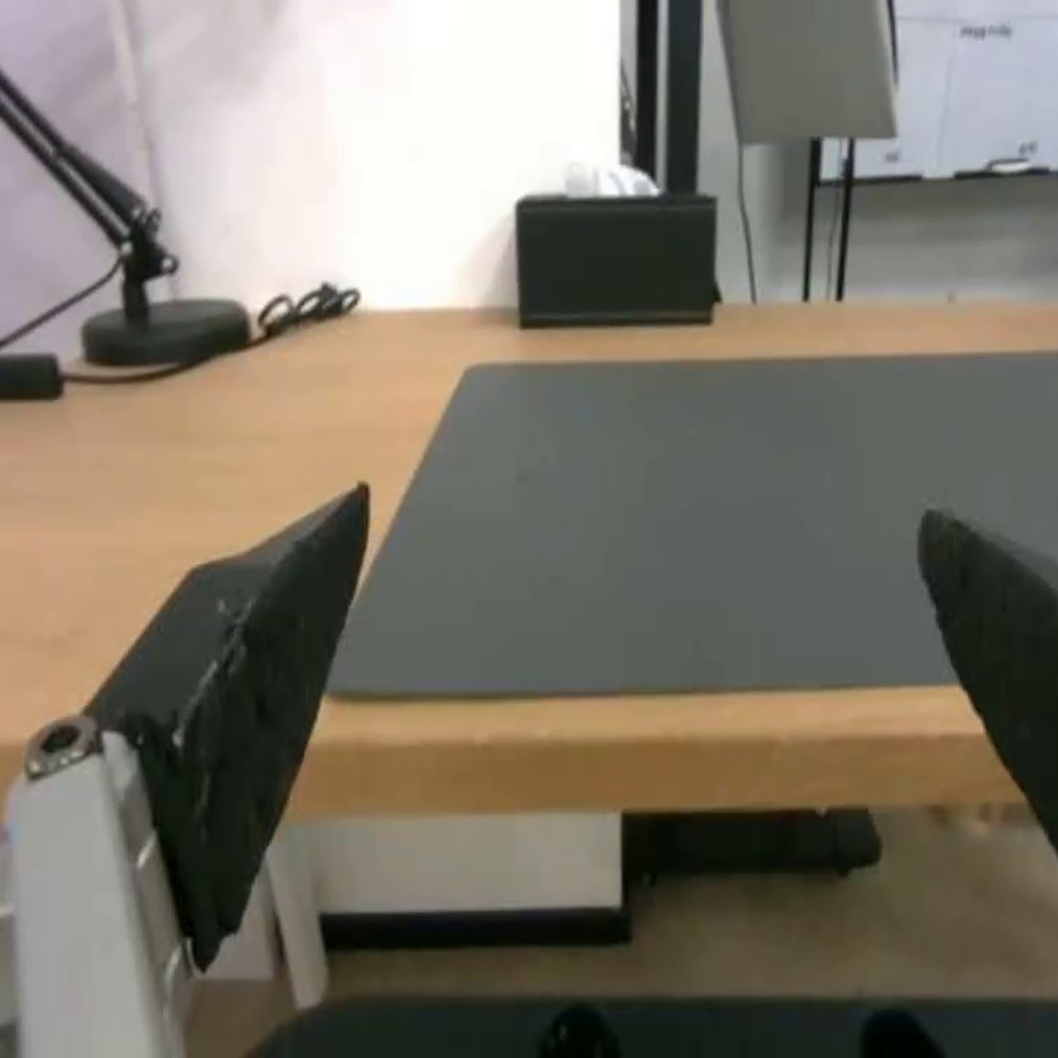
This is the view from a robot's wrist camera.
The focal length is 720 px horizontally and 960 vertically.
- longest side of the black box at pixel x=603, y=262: 19.9 centimetres
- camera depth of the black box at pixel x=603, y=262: 72.7 centimetres
